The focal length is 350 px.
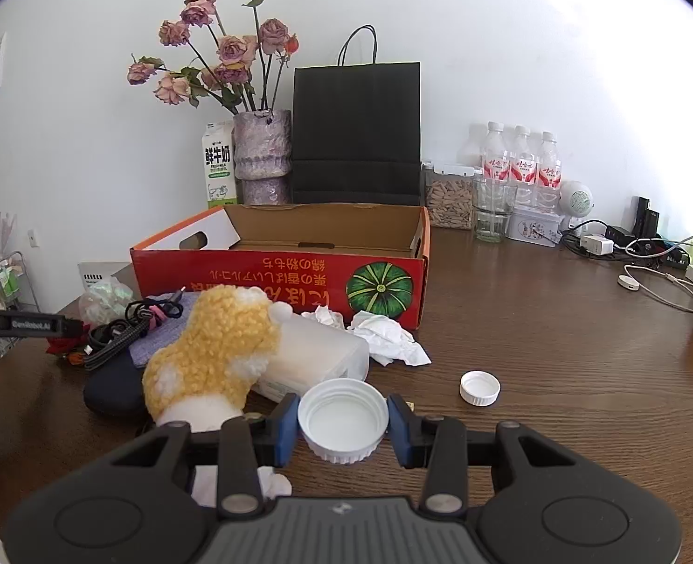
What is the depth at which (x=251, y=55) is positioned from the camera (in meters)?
0.532

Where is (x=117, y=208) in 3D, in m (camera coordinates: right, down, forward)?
(-0.744, -0.261, 0.941)

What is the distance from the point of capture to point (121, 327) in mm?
255

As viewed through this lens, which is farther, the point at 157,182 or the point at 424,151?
the point at 157,182

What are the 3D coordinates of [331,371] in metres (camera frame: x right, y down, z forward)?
(-0.009, 0.055, 0.208)

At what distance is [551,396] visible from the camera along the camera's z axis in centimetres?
22.7

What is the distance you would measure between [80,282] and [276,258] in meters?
1.305

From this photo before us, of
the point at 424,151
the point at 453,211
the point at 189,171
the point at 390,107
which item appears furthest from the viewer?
the point at 189,171

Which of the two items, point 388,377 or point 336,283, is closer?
point 388,377

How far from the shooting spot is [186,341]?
17.7 cm

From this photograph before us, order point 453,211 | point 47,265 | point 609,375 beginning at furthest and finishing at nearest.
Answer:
point 47,265, point 453,211, point 609,375

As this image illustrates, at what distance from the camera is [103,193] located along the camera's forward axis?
0.928 m

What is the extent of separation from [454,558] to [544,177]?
757 mm

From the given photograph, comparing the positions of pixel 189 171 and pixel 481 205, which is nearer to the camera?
pixel 481 205

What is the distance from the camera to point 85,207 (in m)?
0.969

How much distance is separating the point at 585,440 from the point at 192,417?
0.251 metres

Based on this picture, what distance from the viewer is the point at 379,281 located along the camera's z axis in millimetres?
303

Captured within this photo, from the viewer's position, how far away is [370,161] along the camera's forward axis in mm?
641

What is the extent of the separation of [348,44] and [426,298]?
60.9cm

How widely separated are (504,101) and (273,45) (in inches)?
19.01

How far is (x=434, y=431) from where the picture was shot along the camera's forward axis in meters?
0.091

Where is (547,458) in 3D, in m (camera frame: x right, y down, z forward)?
(0.051, 0.042, 0.067)

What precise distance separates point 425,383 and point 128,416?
0.219m
